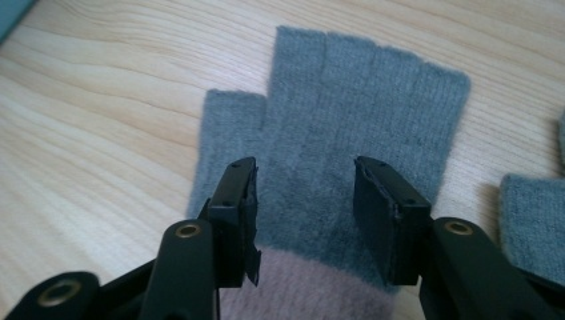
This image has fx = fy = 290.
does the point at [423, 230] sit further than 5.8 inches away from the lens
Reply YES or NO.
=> NO
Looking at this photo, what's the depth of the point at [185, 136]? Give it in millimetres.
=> 142 millimetres
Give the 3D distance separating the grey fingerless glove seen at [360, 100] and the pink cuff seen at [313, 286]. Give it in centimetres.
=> 8.7 centimetres
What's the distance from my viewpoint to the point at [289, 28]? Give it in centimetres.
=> 15.5 centimetres
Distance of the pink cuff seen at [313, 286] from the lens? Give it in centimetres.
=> 11.8 centimetres
